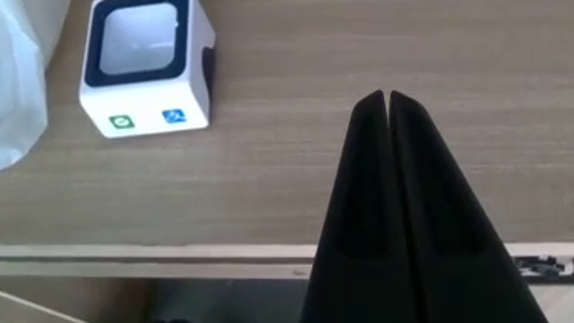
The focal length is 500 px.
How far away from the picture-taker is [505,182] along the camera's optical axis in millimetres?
389

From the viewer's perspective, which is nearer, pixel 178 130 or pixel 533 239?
pixel 533 239

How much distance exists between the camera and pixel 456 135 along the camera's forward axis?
1.361ft

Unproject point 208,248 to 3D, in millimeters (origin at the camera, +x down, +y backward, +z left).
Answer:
(68, -407, 60)

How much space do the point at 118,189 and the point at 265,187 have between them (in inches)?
4.95

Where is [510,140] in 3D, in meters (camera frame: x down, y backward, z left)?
(-0.018, -0.405, -0.189)

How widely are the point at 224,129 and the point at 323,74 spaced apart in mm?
105

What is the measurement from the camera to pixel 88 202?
0.441 meters

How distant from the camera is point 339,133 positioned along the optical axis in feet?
1.421

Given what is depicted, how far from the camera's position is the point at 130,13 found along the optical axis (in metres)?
0.448

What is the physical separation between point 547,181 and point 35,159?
17.28 inches

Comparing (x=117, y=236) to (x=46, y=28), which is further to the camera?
(x=46, y=28)

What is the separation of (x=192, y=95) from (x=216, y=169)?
6.6 cm

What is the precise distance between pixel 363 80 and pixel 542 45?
0.174m

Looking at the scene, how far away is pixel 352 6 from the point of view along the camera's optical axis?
502mm

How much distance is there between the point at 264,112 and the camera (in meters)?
0.457

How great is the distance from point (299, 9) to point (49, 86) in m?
0.255

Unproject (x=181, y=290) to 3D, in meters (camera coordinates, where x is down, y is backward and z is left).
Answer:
(0.279, -1.140, 0.225)

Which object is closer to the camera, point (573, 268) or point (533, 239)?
point (533, 239)

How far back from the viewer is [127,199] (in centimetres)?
43.6

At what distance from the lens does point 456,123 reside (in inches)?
16.51
